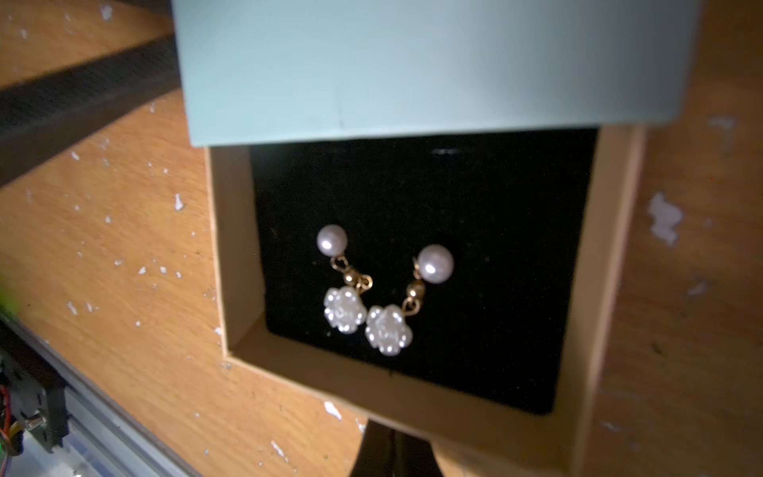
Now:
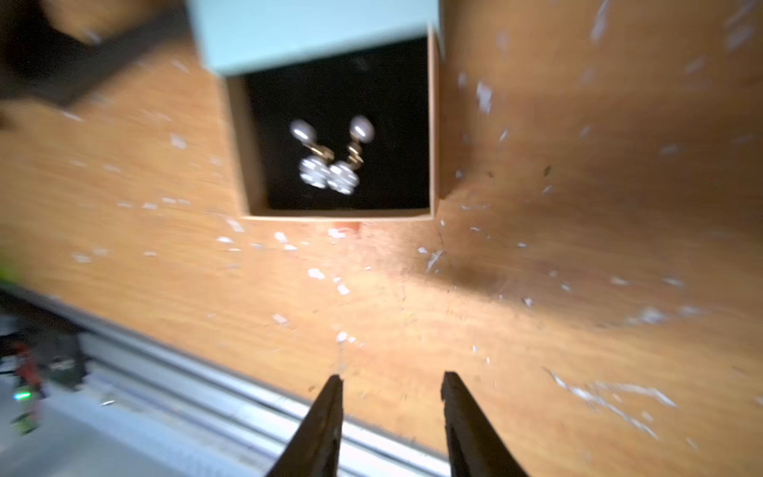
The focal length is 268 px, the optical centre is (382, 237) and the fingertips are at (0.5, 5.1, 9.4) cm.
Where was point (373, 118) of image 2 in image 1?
[457, 246]
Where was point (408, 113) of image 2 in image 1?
[528, 246]
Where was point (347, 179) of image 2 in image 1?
[395, 334]
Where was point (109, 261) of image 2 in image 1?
[98, 320]
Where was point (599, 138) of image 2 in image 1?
out of view
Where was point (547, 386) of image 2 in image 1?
out of view
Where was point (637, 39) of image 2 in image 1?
out of view
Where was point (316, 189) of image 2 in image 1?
[343, 329]
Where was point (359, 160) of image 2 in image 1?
[420, 305]
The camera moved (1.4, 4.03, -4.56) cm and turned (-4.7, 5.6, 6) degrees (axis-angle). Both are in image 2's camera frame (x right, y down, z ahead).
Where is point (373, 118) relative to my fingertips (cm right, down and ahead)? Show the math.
Match in image 1: (457, 246)
Lens distortion: small, but non-square pixels can throw off triangulation
Depth by eye ≈ 10.9 cm
Right of the camera ≈ -0.4 cm
Down from the camera ≈ -4.5 cm
Offset = (right, down, depth) - fingertips = (-0.4, -4.5, 10.9) - (0.5, 5.1, 9.4) = (-0.9, -9.6, 1.5) cm
Would the fingertips close on that exact spot? no
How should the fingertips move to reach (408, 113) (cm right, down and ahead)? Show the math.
Match in image 1: (528, 246)
Lens distortion: small, but non-square pixels can throw off triangulation
Depth by eye ≈ 10.5 cm
Right of the camera ≈ 1.0 cm
Down from the camera ≈ -4.5 cm
Offset = (right, down, depth) - fingertips = (1.0, -4.5, 10.5) - (0.5, 5.1, 9.4) = (0.5, -9.6, 1.1) cm
Would the fingertips close on that exact spot? no
